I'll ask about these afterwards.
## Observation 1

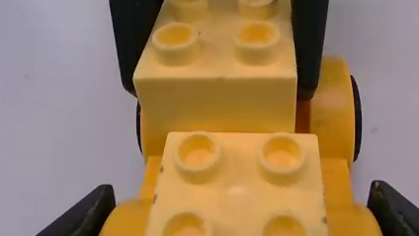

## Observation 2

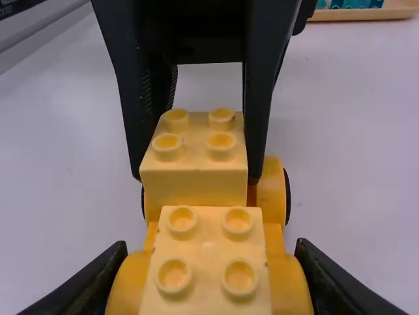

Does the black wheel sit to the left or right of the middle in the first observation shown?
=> right
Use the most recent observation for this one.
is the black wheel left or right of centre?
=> right
